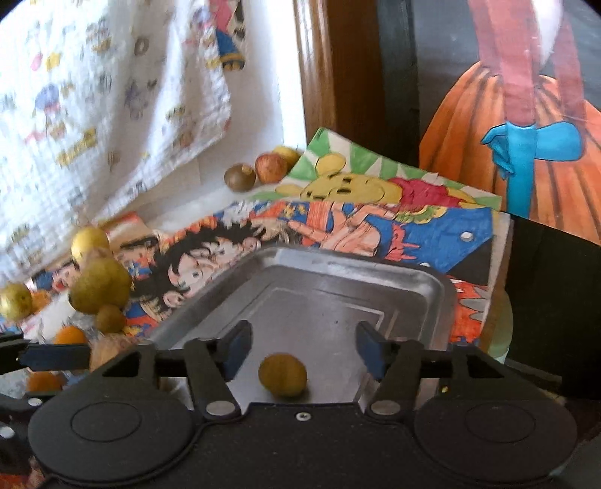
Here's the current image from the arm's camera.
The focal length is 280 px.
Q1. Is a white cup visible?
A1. Nope

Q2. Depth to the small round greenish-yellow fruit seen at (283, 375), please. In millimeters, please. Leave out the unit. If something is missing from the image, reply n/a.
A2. 148

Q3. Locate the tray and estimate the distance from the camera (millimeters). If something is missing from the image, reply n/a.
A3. (338, 297), 225 mm

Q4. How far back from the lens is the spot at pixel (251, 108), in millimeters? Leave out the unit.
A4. 497

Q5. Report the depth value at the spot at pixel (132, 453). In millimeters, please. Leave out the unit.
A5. 36

